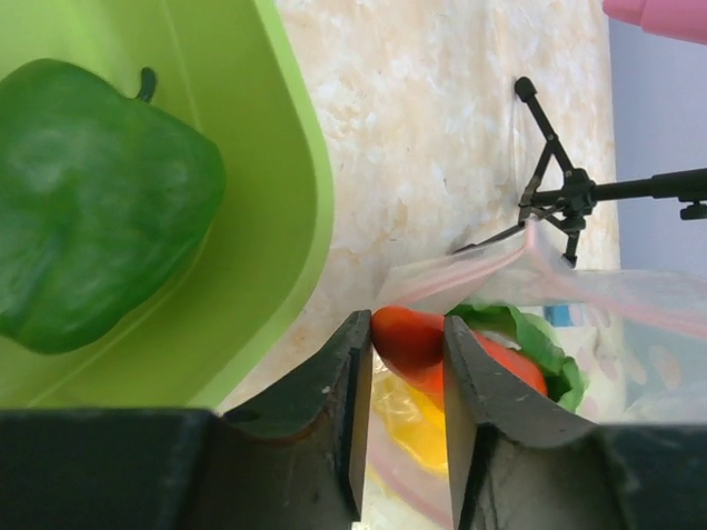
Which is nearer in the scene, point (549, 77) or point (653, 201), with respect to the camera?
point (549, 77)

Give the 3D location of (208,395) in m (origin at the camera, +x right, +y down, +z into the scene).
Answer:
(-0.044, 0.040, 0.153)

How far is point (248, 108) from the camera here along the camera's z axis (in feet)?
0.619

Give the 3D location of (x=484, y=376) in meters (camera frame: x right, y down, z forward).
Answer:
(0.026, 0.022, 0.093)

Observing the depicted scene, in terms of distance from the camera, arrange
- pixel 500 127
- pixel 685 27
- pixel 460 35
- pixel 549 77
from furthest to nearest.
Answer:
1. pixel 549 77
2. pixel 500 127
3. pixel 460 35
4. pixel 685 27

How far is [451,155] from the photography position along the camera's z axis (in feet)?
1.210

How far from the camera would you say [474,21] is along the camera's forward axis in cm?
39.2

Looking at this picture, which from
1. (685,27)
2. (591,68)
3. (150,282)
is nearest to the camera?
(150,282)

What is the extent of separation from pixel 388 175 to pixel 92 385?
0.210 meters

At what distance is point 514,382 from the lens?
8.9 cm

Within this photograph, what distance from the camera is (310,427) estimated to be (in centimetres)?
6.7

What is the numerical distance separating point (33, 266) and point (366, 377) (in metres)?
0.102

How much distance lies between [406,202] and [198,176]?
0.193m

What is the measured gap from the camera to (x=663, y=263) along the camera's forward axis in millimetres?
621

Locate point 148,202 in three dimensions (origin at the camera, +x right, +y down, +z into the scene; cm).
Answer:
(-6.2, -1.9, 15.4)

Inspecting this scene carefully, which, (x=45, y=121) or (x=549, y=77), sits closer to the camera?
(x=45, y=121)

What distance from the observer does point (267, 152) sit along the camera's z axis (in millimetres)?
192

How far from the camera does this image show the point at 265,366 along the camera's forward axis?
0.259m

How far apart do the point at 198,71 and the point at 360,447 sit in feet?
0.518

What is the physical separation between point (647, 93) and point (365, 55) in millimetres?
512

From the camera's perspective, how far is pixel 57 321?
15.5cm

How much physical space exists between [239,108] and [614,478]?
188mm

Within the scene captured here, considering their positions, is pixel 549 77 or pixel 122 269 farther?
pixel 549 77
